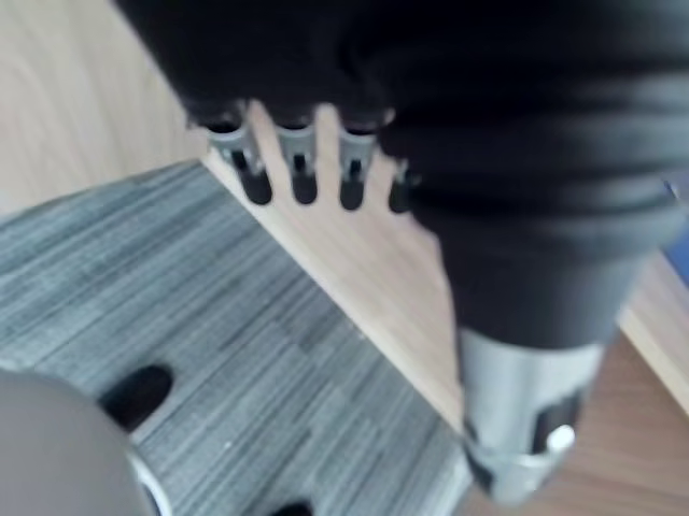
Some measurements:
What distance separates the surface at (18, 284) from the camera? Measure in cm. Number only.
46
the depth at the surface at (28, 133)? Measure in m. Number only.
0.34
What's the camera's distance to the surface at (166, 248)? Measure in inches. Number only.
22
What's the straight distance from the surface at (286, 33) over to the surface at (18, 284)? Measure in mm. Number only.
625
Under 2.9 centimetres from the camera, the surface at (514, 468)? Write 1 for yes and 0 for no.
0
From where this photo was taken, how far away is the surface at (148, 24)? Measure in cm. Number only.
6
